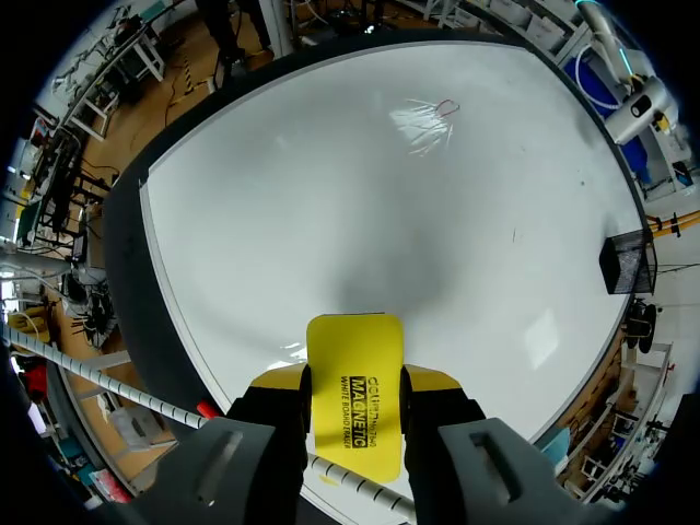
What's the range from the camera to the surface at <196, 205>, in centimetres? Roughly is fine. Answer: About 19 centimeters.
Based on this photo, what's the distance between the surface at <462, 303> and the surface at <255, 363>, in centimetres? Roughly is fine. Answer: About 19 centimeters.
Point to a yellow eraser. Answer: <352, 399>
